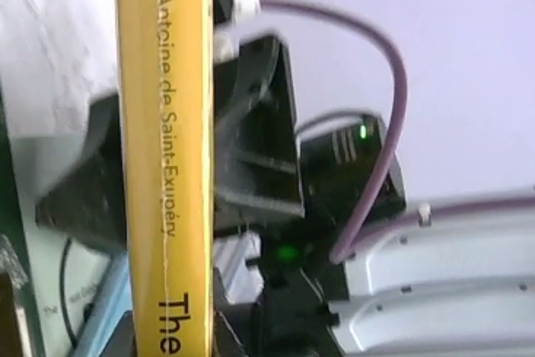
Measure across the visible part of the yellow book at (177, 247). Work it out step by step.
Real span: about 1.3 cm
Opposite edges: (130, 249), (210, 247)
Span in the image = sqrt((210 - 130)^2 + (249 - 247)^2) = 80 px
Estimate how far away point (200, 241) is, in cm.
9.5
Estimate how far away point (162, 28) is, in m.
0.085
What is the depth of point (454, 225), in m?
0.393
